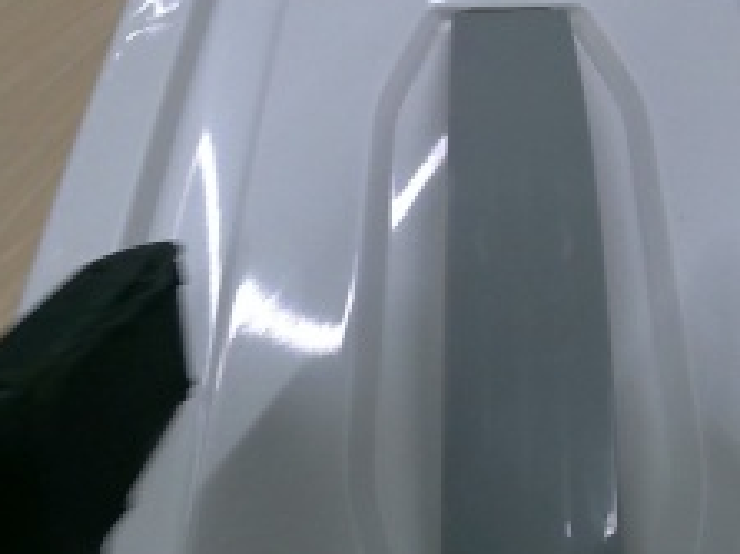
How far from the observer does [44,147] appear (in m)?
0.323

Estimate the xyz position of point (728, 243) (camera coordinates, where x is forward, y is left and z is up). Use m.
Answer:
(0.147, -0.076, 0.007)

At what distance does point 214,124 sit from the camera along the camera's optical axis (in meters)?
0.177

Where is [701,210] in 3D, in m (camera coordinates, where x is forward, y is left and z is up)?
(0.154, -0.073, 0.015)

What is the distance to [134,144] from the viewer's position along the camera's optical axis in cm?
16.5

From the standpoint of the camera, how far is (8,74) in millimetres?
347

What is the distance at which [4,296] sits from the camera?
0.289 meters

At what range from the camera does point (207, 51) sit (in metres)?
0.185

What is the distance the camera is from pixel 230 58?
0.185 m

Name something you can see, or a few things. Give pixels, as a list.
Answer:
- grey handle (525, 280)
- white lid (253, 180)

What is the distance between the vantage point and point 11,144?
32.6 cm
